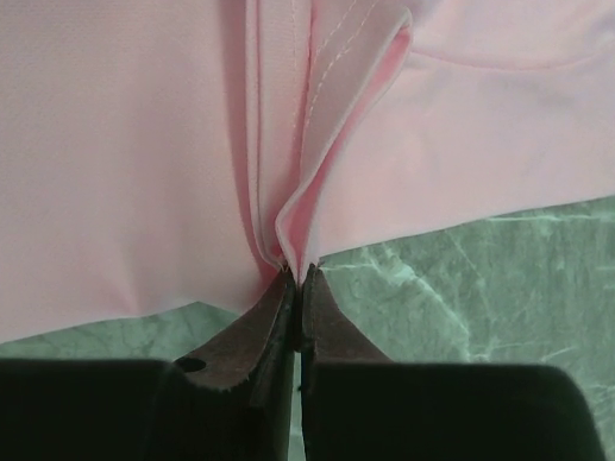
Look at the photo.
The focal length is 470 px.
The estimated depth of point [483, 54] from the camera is 23.4 cm.
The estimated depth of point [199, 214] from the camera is 18.4 cm.
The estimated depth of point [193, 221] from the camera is 18.4 cm.
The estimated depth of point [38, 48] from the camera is 14.9 cm.
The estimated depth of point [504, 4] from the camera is 23.0 cm.
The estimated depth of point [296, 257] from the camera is 15.5 cm.
